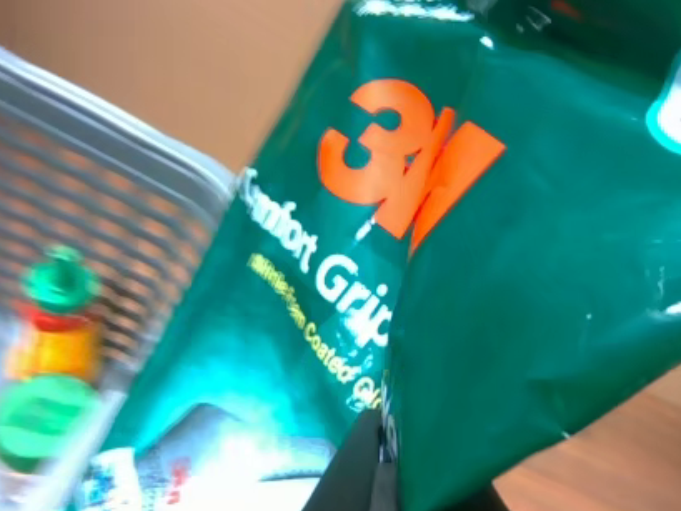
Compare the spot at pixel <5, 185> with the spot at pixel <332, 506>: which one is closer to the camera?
The spot at pixel <332, 506>
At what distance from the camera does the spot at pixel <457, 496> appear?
2.4 in
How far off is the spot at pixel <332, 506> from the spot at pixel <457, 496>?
0.6 in
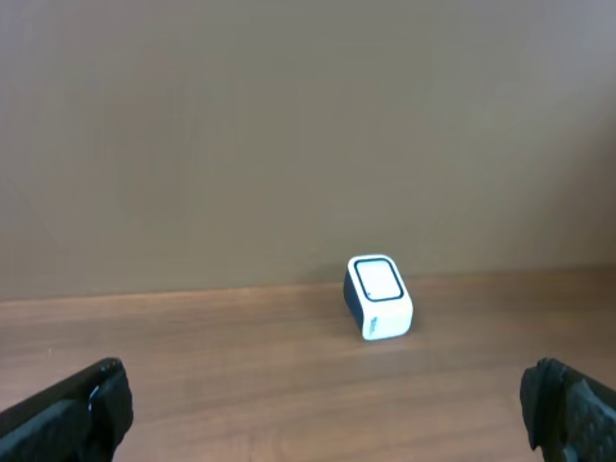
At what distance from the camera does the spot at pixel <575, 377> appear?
3.0 in
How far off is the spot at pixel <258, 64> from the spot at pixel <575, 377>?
21.8 in
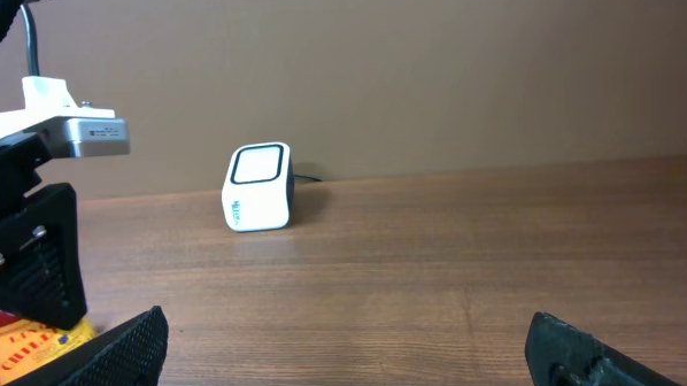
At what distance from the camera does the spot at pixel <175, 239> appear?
20.7 in
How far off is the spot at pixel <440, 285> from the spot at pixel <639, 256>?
8.2 in
